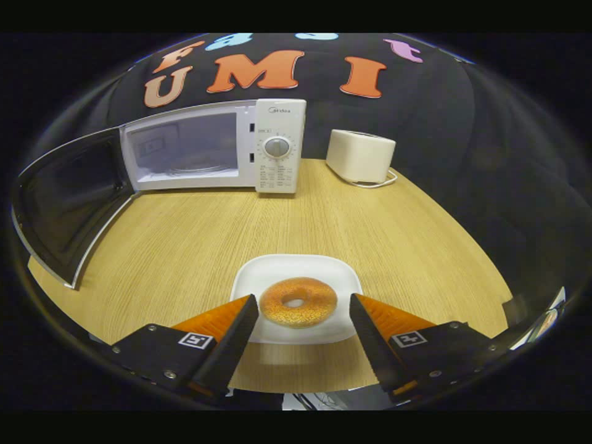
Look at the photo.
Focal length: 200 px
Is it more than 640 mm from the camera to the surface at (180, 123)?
Nope.
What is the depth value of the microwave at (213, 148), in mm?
384 mm.
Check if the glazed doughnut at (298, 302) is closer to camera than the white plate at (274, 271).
Yep.
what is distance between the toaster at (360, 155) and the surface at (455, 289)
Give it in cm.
36.9 cm.
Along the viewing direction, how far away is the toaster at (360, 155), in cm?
42.5 cm.
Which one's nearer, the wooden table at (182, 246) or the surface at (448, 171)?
The wooden table at (182, 246).
